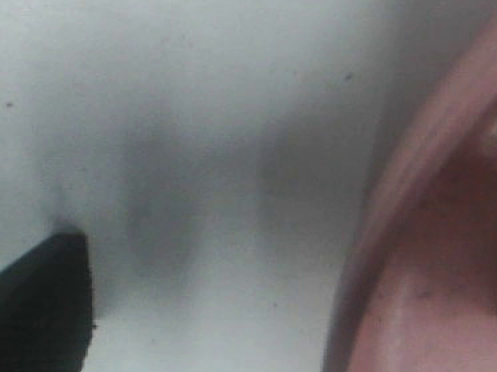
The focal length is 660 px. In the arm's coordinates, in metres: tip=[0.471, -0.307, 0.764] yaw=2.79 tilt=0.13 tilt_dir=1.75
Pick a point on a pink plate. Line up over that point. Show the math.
Pink plate: pixel (432, 151)
Spot straight below the gripper: (296, 256)
Gap right in the image ≈ 0.022 m
Gap up in the image ≈ 0.027 m
Image right, in the arm's axes = (cos(yaw), sin(yaw)) = (cos(2.79), sin(2.79)) = (-0.939, 0.344)
Image up, in the arm's axes = (-sin(yaw), cos(yaw)) = (-0.344, -0.939)
Move = gap right × image right + gap up × image up = 0.022 × (-0.939, 0.344) + 0.027 × (-0.344, -0.939) = (-0.030, -0.018) m
Target = tip + move = (0.471, -0.307) + (-0.030, -0.018) = (0.441, -0.325) m
Length of the move = √((-0.030)² + (-0.018)²) = 0.035 m
Already lined up (within 0.02 m)? 0.035 ≥ 0.02, so no
